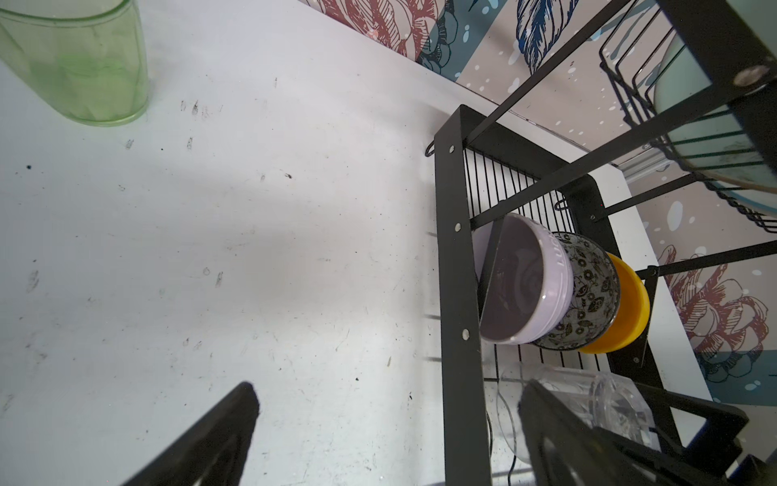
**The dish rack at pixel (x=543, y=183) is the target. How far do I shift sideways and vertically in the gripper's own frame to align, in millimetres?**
right: 116, up: 32

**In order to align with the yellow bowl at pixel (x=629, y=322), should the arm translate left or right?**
right

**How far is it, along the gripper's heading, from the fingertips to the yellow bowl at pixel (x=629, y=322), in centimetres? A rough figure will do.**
14

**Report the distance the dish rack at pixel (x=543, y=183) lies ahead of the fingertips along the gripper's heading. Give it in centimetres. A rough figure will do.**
13

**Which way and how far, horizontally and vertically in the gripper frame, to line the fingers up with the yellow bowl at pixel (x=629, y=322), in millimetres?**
right: 245, down: 106

